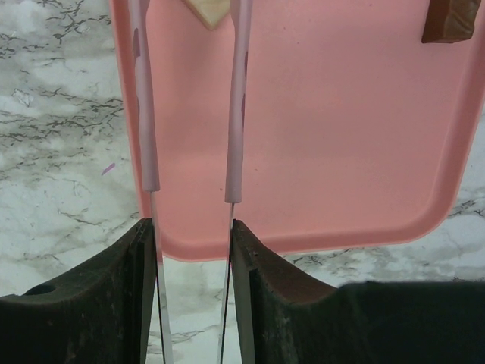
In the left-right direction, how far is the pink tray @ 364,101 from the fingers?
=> Right by 10.8 cm
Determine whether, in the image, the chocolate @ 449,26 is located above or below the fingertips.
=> Above
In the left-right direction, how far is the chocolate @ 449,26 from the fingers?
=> Right by 14.2 cm
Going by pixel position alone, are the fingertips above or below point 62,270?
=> Above
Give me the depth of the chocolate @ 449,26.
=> 18.1 cm
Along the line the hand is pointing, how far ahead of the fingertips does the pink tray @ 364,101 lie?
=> 9.3 cm
